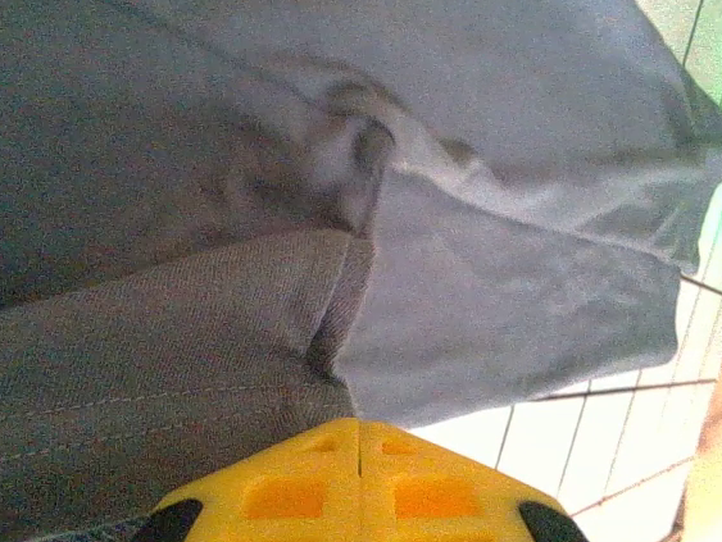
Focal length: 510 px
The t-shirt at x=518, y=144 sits 21.8 cm from the camera.
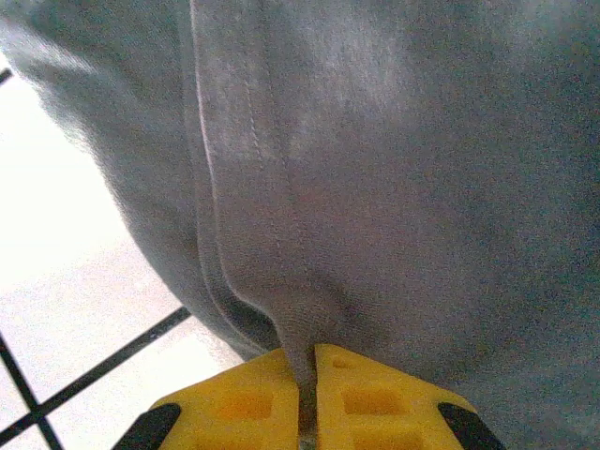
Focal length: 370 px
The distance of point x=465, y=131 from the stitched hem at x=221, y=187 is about 7.0 cm.
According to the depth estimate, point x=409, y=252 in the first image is 19.6 cm from the camera.
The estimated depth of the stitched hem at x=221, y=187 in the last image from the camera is 10.4 cm.
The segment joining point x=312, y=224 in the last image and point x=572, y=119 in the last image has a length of 7.7 cm.
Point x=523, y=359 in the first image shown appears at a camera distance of 27.4 cm.
